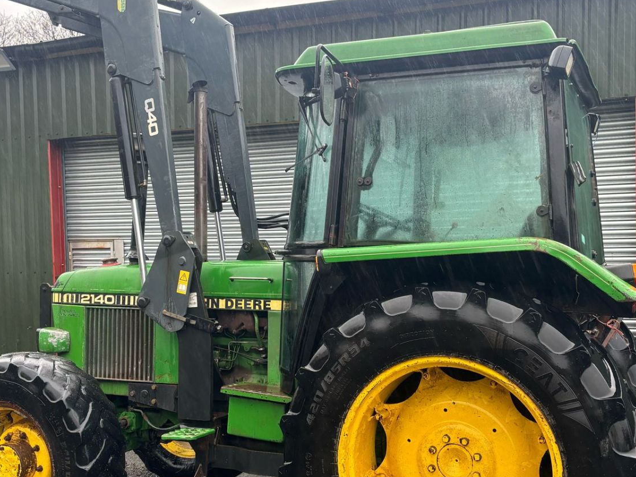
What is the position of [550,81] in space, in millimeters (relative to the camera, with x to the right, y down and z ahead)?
(1021, -690, 3342)

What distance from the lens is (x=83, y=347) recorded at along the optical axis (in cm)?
438

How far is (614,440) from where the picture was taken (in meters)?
2.66

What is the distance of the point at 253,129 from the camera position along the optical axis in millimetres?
7400

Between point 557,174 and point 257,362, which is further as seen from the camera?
point 257,362

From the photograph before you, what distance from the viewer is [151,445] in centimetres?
474

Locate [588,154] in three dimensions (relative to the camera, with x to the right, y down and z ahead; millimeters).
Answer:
(1483, -459, 4161)

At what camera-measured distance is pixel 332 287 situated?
3305mm

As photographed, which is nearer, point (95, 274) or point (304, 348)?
point (304, 348)

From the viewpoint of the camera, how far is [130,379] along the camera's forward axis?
420cm

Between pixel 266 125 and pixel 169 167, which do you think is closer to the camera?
pixel 169 167

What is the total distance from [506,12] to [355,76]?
139 inches

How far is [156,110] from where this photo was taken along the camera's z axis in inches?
155

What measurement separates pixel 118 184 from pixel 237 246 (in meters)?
1.58

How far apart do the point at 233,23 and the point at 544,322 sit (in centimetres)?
549

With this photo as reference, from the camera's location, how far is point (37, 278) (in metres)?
8.15

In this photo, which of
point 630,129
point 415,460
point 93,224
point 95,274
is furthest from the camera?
point 93,224

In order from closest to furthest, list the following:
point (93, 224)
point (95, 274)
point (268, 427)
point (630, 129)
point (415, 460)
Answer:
point (415, 460)
point (268, 427)
point (95, 274)
point (630, 129)
point (93, 224)

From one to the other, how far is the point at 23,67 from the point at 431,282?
21.8ft

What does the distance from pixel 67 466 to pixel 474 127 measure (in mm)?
2495

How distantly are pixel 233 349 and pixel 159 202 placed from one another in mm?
880

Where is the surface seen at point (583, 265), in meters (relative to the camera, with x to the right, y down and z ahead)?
(1.02, 0.11, 2.88)

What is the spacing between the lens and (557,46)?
328 cm
